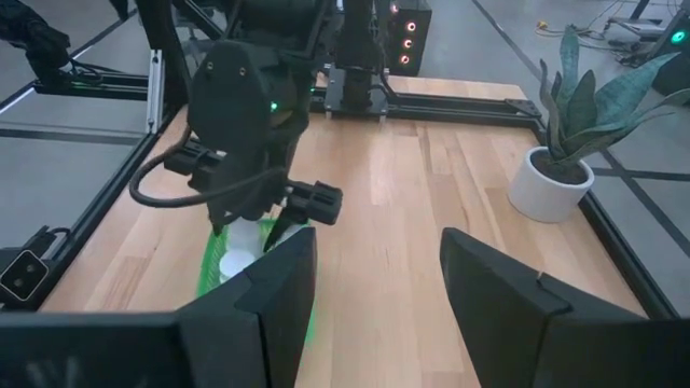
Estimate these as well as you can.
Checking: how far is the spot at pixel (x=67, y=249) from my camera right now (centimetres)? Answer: 42 centimetres
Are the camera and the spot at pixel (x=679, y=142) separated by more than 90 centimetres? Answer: Yep
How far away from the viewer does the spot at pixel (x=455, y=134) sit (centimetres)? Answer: 68 centimetres
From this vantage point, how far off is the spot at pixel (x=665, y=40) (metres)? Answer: 2.75 metres
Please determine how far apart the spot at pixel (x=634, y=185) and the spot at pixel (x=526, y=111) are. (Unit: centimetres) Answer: 168 centimetres
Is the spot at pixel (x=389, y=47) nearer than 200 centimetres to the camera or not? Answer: Nope
